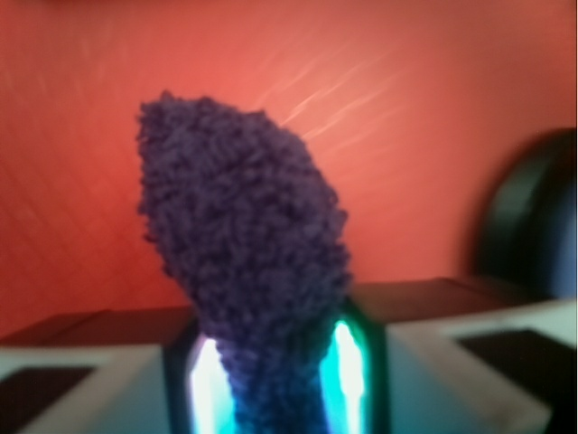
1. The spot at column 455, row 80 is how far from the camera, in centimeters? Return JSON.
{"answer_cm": 11.0}
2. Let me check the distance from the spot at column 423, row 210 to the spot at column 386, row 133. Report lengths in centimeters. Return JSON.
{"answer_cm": 3.4}
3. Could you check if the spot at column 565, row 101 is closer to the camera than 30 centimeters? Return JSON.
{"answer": true}
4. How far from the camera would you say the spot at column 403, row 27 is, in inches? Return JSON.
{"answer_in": 4.1}
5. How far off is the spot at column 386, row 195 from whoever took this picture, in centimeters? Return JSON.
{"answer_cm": 11.5}
